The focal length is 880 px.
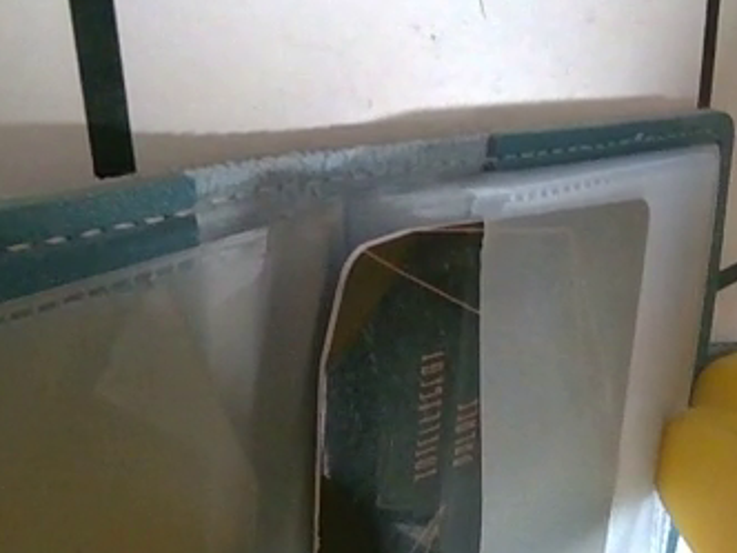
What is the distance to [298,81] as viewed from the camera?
0.087m

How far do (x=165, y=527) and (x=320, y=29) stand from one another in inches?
2.01

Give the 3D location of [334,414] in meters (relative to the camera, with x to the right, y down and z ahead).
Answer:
(-0.003, 0.014, 0.086)

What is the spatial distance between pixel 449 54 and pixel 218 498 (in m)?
0.055

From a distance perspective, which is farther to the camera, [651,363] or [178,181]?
[651,363]

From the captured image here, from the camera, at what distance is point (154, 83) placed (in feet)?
0.253

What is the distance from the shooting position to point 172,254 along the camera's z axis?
7.7 centimetres

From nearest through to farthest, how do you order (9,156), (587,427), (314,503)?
(9,156) → (314,503) → (587,427)

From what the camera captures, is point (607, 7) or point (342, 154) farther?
point (607, 7)

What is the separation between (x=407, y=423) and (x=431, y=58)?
1.59 inches

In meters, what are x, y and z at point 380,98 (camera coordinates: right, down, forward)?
(0.001, -0.019, 0.095)

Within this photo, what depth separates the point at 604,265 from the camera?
11.3cm

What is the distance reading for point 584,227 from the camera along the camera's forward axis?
0.357 ft

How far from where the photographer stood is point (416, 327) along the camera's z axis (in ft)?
0.294

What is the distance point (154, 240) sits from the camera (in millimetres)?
76

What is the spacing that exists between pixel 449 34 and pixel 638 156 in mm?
37

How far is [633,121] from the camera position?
12.5cm

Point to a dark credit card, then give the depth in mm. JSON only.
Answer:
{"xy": [398, 434], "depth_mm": 92}
